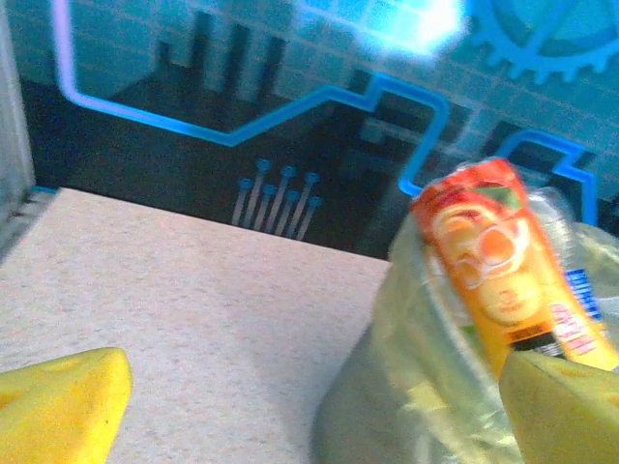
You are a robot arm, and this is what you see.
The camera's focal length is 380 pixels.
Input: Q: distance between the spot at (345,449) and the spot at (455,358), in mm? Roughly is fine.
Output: 201 millimeters
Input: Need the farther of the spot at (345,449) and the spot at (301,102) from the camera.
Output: the spot at (301,102)
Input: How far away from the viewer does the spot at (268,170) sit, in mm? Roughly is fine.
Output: 553 millimeters
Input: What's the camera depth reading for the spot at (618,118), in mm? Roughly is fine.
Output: 514 millimeters
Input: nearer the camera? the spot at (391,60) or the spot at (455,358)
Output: the spot at (455,358)
